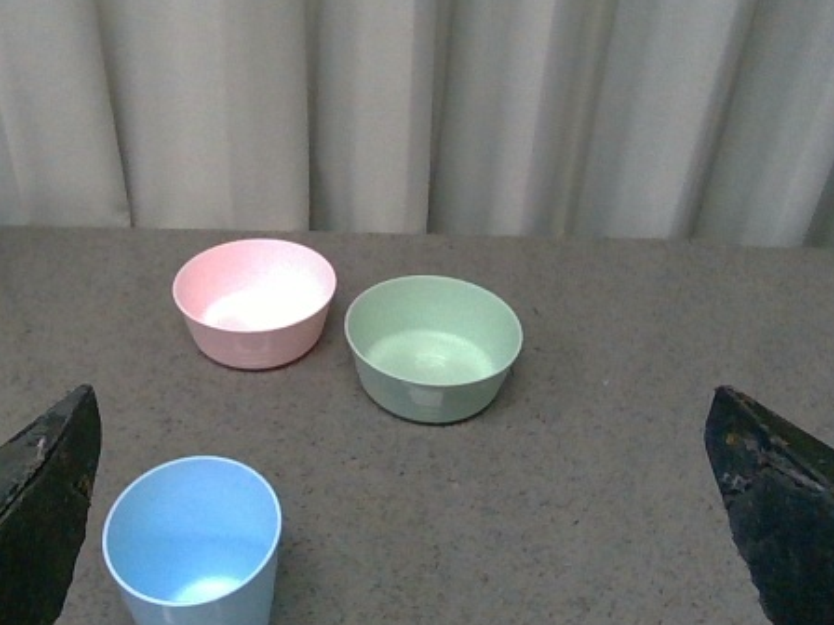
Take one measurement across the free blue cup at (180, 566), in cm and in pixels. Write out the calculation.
Actual size ≈ 7.3 cm
Endpoints: (107, 566), (276, 566)
Apparent size = 276 - 107 = 169 px
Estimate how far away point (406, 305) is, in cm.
55.2
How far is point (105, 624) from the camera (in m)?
0.368
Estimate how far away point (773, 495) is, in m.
0.085
